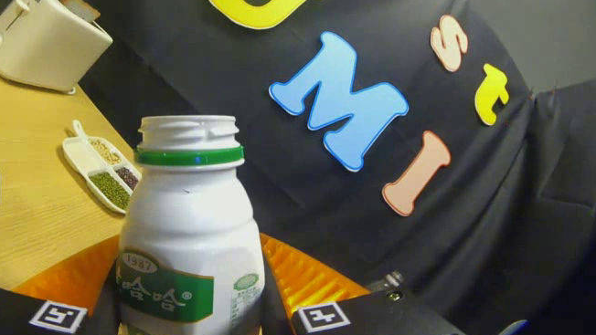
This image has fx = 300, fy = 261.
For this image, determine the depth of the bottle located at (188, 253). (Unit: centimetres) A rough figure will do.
9 cm from the camera.

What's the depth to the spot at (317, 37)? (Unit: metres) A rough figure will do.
I'd estimate 0.69 m.

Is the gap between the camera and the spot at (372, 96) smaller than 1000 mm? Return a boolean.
True

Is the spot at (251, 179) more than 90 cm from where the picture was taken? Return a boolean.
False

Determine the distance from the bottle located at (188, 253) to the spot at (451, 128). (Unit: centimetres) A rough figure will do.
About 89 cm apart.

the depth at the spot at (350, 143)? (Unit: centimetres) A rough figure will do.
Around 75 cm.

